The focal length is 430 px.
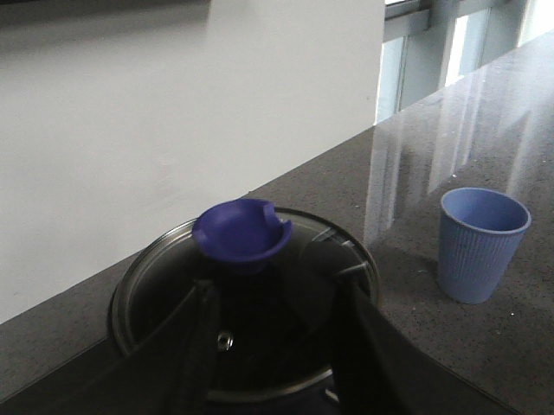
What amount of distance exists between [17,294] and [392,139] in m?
0.63

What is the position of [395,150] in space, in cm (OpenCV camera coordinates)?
(20.9, -7.0, 75.9)

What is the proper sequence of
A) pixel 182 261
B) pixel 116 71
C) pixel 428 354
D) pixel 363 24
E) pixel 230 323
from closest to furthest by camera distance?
pixel 230 323 < pixel 182 261 < pixel 428 354 < pixel 116 71 < pixel 363 24

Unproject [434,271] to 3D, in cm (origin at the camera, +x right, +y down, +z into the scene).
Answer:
(18.2, 9.5, 49.8)

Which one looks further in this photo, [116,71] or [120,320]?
[116,71]

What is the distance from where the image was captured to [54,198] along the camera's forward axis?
0.44 meters

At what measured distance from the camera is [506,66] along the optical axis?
1.17 m

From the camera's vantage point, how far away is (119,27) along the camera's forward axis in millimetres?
419

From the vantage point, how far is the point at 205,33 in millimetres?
493

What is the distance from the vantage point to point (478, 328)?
427mm

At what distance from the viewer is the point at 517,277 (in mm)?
487

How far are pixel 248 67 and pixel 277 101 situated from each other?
3.23 inches

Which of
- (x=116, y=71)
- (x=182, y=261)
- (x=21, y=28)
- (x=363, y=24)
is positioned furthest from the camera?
(x=363, y=24)

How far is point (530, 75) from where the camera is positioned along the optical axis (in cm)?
109.5

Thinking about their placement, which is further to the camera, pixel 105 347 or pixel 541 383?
pixel 105 347

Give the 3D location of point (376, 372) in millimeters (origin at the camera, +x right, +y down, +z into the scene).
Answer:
(17, 31, 73)

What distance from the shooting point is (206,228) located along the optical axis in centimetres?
26.1

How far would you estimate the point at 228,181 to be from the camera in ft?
1.99

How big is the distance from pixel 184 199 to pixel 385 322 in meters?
0.49

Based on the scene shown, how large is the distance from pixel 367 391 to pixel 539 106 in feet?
3.36

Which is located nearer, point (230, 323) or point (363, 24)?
point (230, 323)

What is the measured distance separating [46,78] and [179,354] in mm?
389

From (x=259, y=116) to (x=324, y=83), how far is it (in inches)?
5.80
